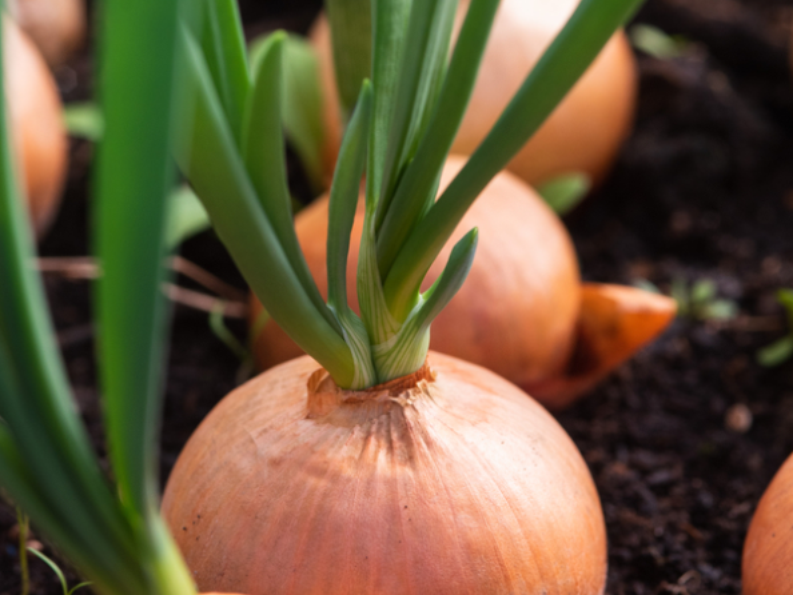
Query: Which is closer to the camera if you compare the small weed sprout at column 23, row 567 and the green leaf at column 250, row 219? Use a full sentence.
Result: Looking at the small weed sprout at column 23, row 567 and the green leaf at column 250, row 219, what sits nearer the lens is the green leaf.
